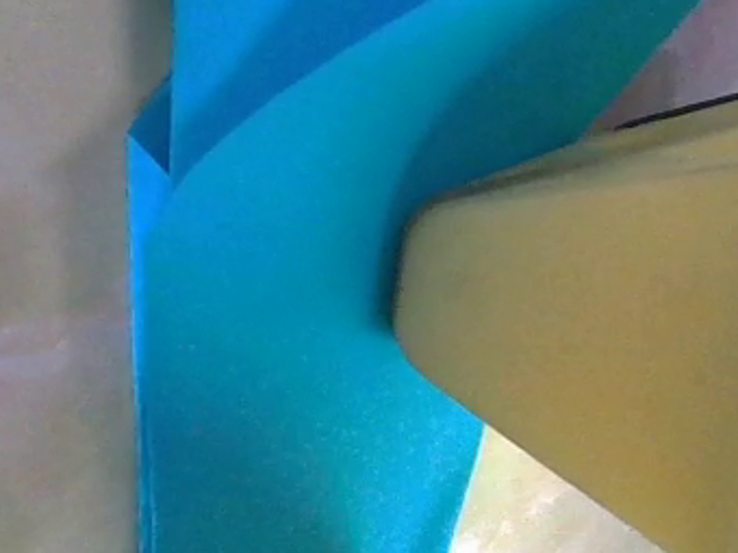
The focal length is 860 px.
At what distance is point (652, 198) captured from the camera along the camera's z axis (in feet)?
0.207

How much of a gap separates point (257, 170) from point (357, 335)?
20 millimetres

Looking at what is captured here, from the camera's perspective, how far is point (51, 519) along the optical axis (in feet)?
0.214

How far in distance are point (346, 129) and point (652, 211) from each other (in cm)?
2.7

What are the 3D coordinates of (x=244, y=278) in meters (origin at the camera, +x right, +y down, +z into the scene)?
(-0.010, 0.000, 0.071)

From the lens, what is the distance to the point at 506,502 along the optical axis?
4.32 inches

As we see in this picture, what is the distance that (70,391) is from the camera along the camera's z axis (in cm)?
6.5

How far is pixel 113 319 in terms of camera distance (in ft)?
0.218

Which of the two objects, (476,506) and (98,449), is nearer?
(98,449)

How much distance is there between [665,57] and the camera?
11.6 cm

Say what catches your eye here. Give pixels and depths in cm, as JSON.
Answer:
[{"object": "paper", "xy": [276, 352], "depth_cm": 7.5}]

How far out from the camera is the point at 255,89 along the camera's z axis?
0.068 metres

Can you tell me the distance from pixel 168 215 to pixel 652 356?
0.038m

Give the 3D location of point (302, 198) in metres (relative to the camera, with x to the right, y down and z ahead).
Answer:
(-0.006, -0.007, 0.073)

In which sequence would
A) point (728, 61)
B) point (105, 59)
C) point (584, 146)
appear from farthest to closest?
point (728, 61), point (584, 146), point (105, 59)

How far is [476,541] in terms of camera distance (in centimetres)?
10.7

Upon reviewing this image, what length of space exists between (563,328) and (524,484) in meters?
0.049
